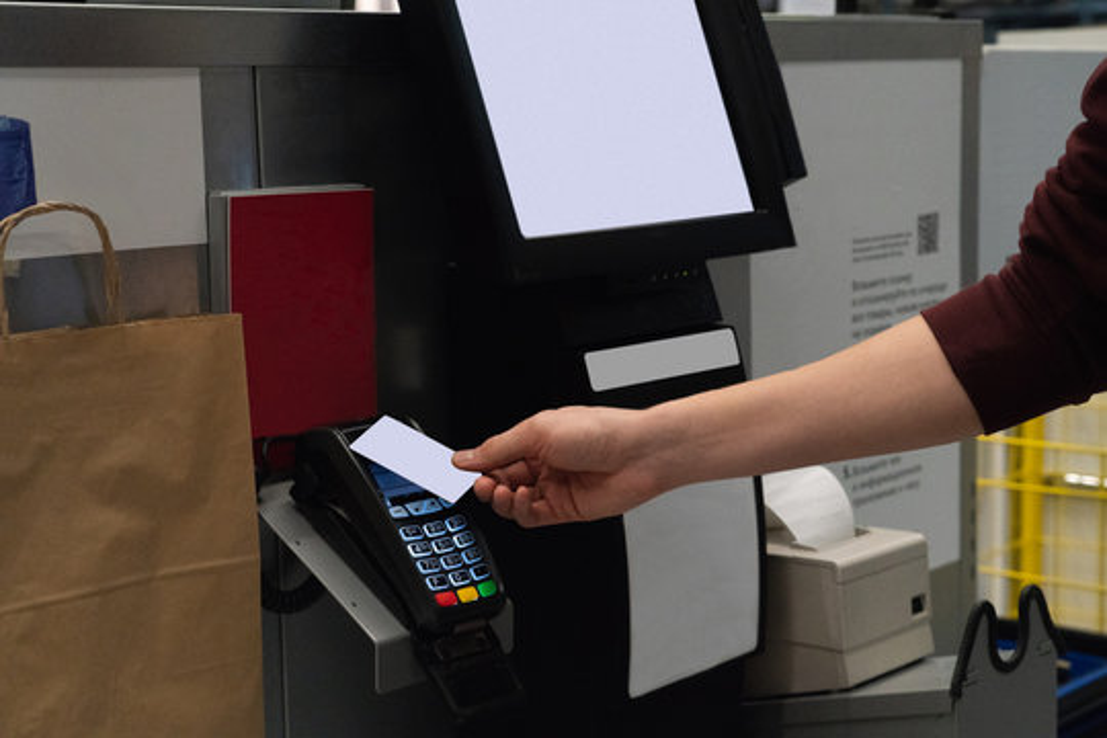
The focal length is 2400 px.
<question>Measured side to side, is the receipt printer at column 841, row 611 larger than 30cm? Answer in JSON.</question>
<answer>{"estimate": false}</answer>
